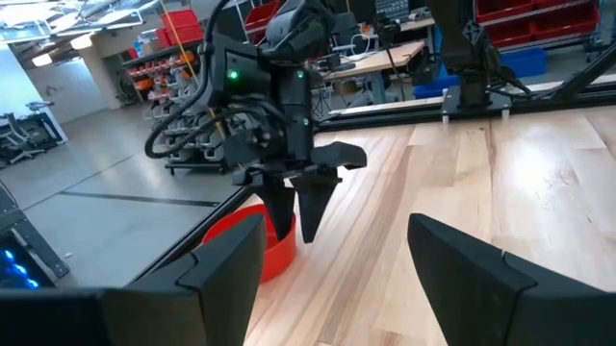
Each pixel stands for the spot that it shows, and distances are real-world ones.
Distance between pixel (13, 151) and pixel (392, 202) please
around 6.584 m
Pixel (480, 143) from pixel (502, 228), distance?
around 0.240 m
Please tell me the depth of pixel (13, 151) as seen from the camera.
around 4.902 m
